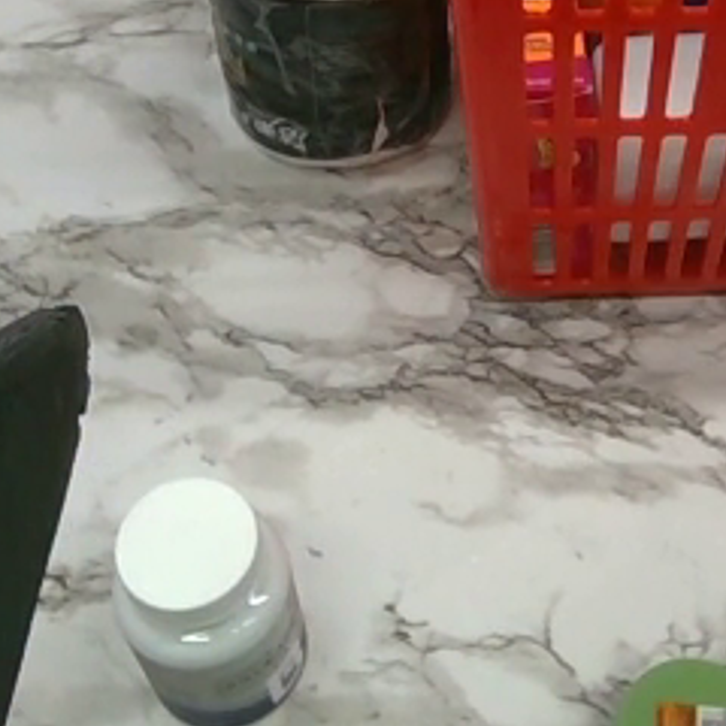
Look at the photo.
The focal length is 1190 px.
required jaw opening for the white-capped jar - 5cm
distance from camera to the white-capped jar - 31cm
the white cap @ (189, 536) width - 4cm
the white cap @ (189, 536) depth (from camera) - 32cm
